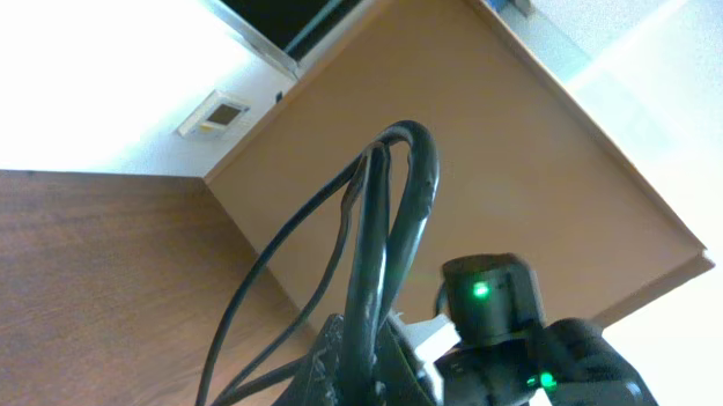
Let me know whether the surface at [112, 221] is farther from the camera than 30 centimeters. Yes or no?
yes
